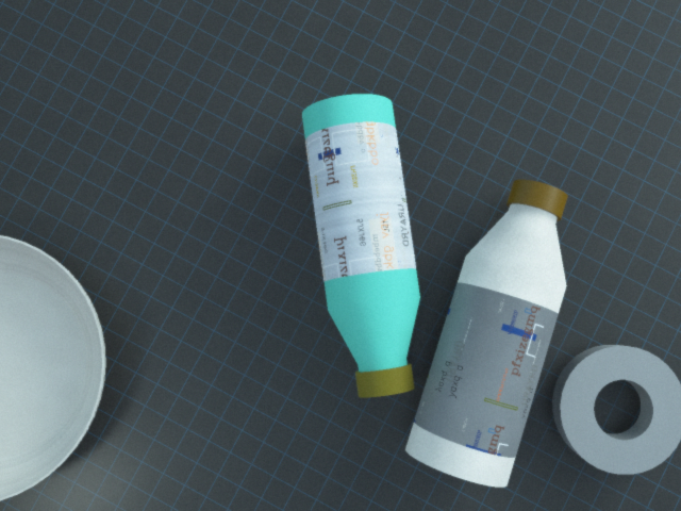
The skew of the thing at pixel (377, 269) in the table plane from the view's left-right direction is 82°.
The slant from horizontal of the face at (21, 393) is 0°.
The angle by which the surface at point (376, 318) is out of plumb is 69°.
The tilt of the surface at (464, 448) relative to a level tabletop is 5°.
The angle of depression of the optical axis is 83°.
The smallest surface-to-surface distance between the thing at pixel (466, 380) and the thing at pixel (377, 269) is 0.5 centimetres.
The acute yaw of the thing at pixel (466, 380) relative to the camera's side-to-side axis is 72°.
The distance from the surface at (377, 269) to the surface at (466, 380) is 7.0 centimetres.
